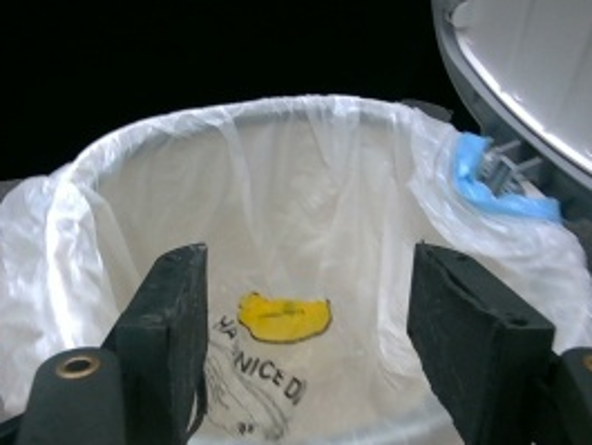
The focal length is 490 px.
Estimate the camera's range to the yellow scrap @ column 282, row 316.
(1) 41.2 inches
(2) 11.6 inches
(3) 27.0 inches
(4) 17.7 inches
2
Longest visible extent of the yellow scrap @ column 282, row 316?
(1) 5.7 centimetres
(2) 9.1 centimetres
1
